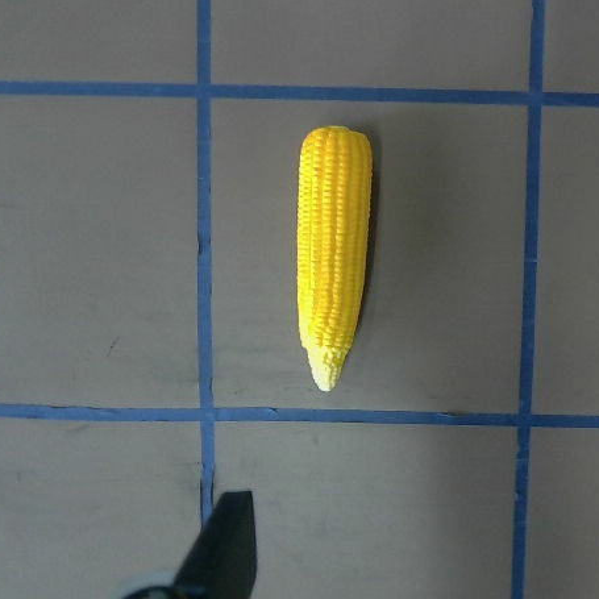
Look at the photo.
Question: From the gripper's perspective, how far above or below its aim is the corn at column 336, row 157? I need it in centimeters. Leave out the unit. Positive means up.
Answer: 11.6

Question: Does the corn at column 336, row 157 lie left or right of the jaws?
Answer: left

